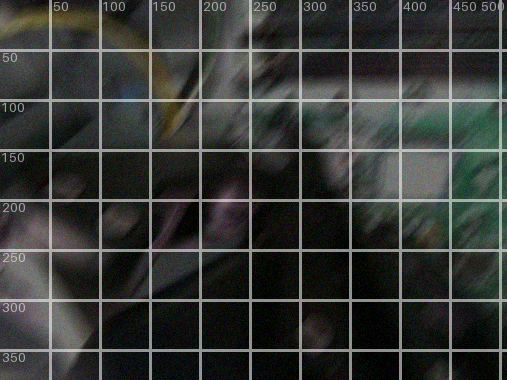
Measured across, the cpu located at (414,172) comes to thirty-nine millimetres.
